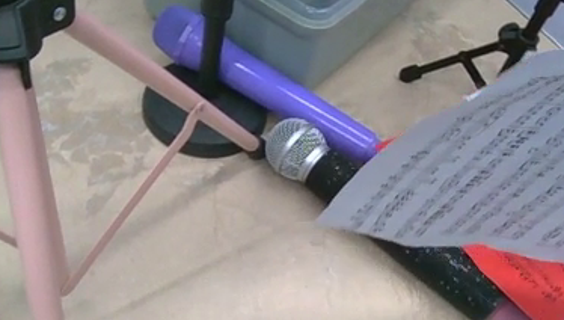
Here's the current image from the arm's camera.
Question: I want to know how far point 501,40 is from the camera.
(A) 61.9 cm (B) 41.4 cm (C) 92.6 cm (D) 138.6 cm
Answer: A

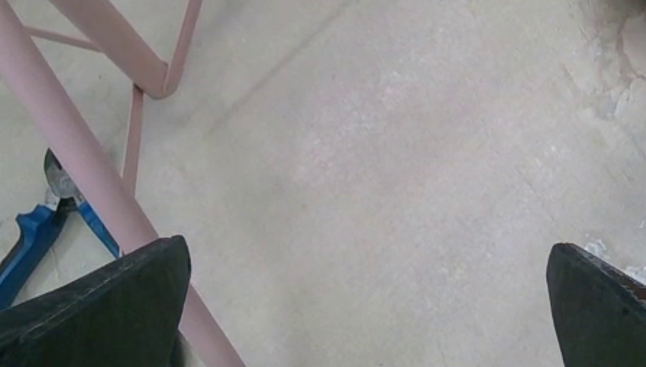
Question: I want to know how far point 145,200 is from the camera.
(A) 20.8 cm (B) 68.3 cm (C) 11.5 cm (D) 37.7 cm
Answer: D

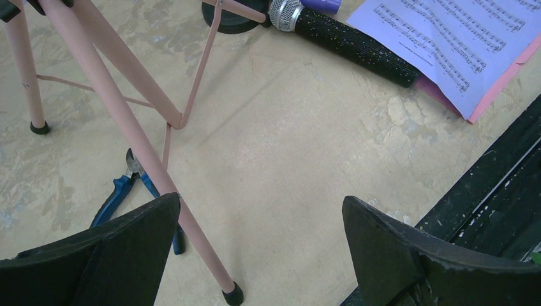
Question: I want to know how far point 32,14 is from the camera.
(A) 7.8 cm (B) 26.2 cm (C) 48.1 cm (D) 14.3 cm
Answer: C

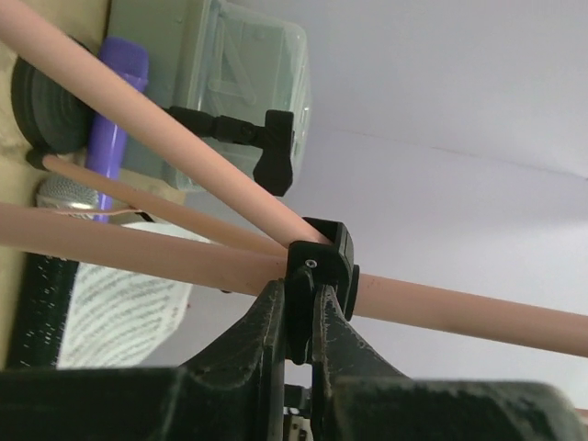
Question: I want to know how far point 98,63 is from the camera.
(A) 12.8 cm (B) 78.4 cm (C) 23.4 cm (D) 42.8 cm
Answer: A

